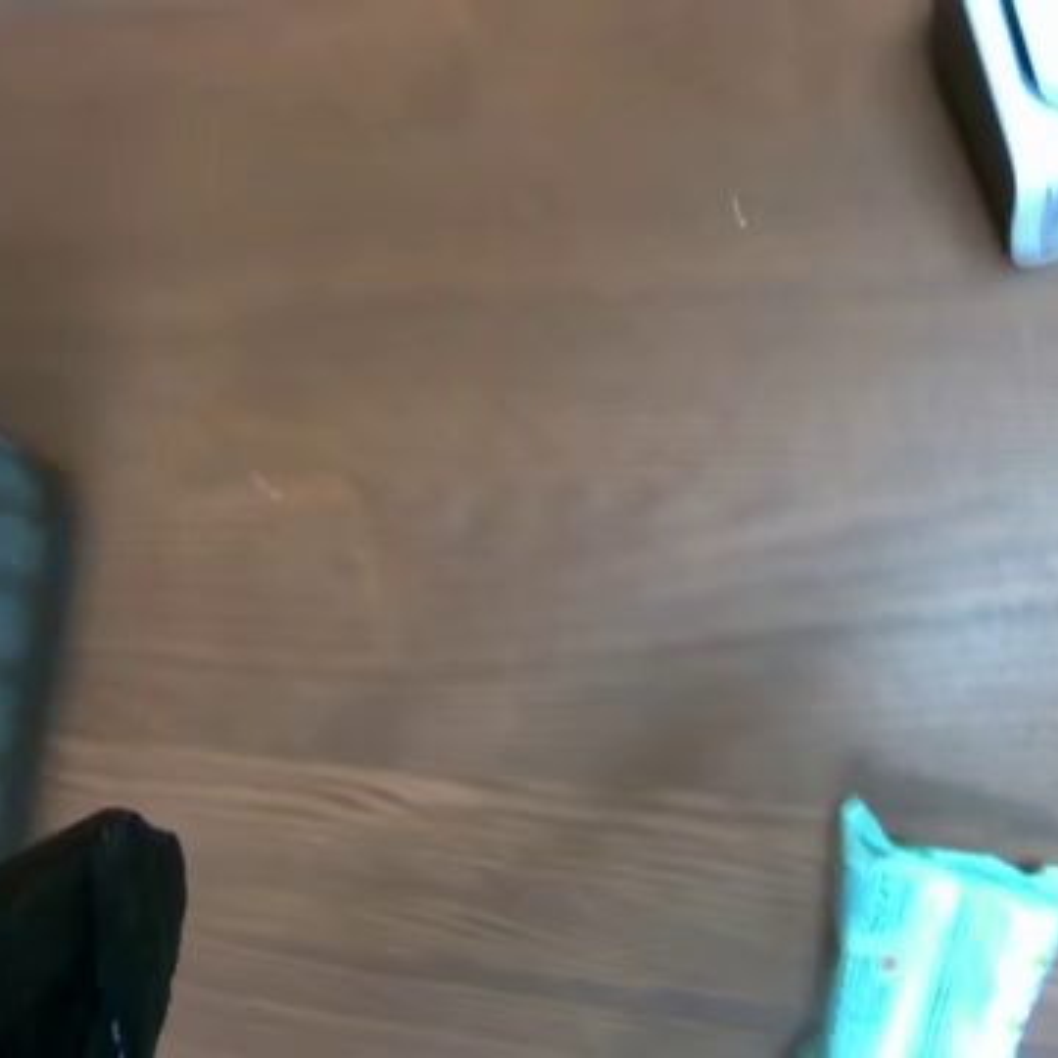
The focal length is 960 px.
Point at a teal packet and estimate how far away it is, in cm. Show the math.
Position in the image: (953, 921)
Edges: (839, 930), (1048, 966)
Span in the image = sqrt((1048 - 839)^2 + (966 - 930)^2) = 212 px
True span ≈ 6.6 cm
Depth = focal length * true span / span in the image = 960 * 6.6 / 212 = 29.9 cm
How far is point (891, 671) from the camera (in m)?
0.359
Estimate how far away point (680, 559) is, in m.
0.384
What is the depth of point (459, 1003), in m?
0.372
